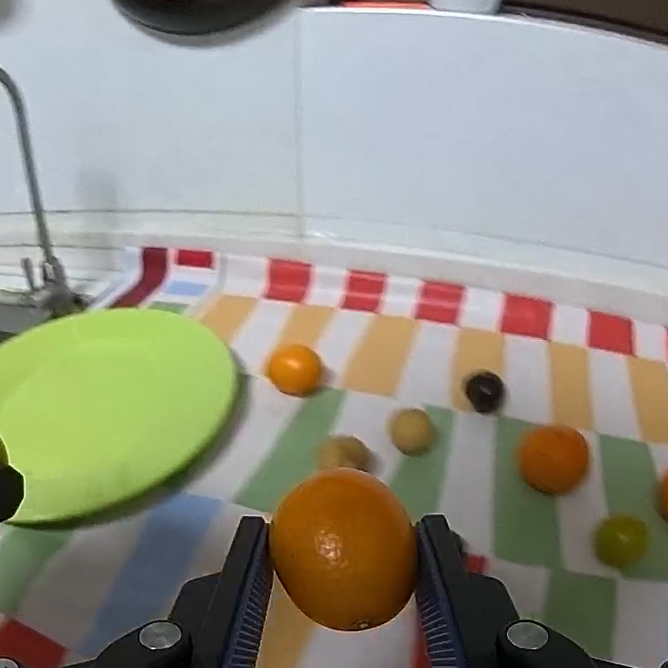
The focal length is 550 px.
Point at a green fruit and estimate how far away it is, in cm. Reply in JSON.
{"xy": [619, 541], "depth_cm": 24.2}
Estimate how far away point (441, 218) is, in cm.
44.7
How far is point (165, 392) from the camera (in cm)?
35.5
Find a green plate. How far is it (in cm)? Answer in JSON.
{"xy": [102, 400], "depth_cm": 35.1}
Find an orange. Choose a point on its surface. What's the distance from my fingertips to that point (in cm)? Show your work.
Where the fingertips would meet: at (346, 535), depth ~ 12.9 cm
Orange: at (341, 533), depth ~ 10.2 cm
Forward = object depth - fingertip depth = 10.2 - 12.9 = -2.7 cm
Right of the fingertips ~ -0.1 cm
Down from the fingertips ~ -0.8 cm
Straight-line distance = sqrt(forward**2 + right**2 + down**2) = sqrt((-2.7)**2 + (-0.1)**2 + (-0.8)**2) = 2.8 cm
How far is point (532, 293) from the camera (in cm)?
44.5
